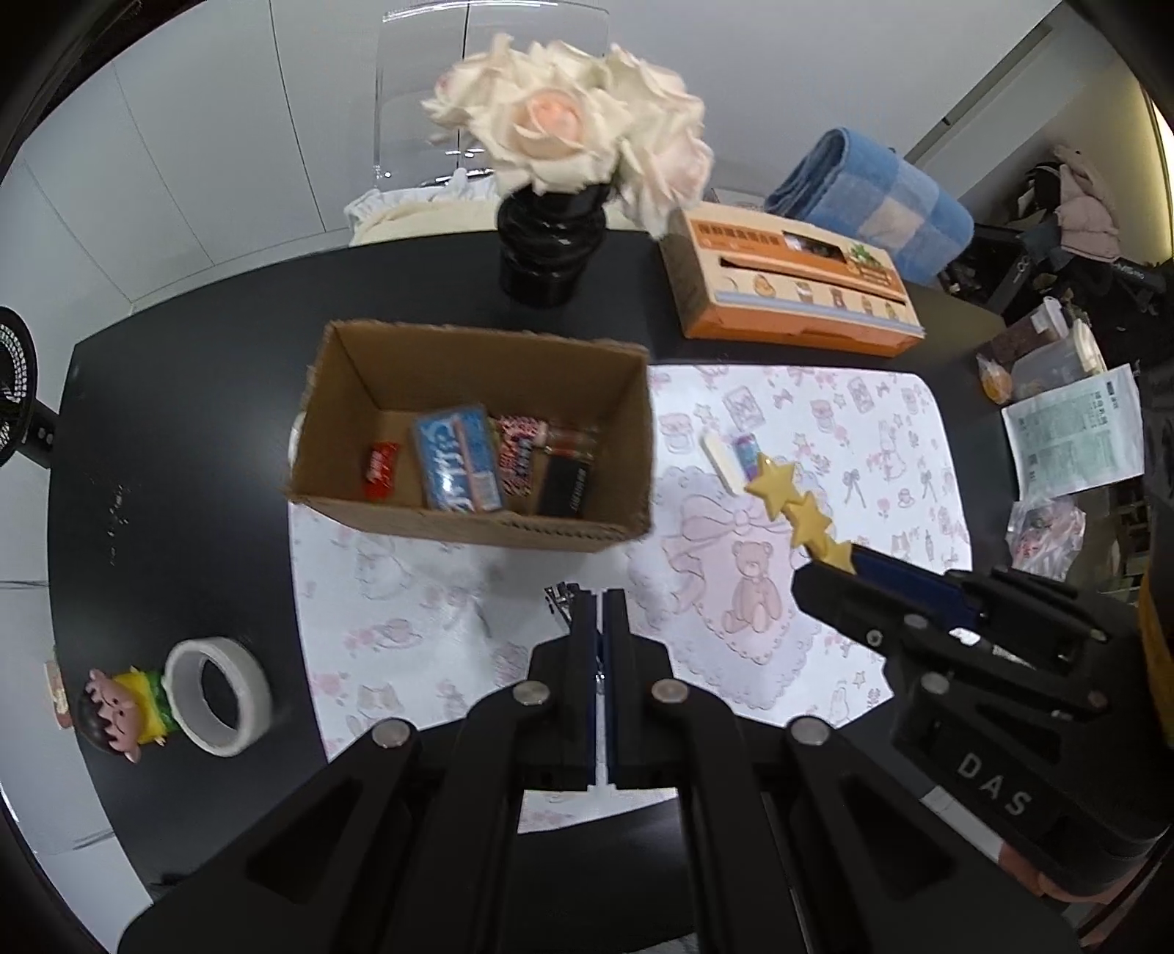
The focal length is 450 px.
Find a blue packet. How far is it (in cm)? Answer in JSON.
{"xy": [454, 445], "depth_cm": 30.6}
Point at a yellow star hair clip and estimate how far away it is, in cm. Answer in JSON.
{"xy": [772, 485], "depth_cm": 14.1}
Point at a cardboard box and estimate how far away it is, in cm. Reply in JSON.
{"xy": [748, 276], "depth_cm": 38.3}
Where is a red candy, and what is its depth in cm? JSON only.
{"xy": [381, 468], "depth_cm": 31.5}
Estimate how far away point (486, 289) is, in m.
0.394
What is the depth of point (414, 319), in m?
0.371
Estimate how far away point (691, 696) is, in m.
0.078
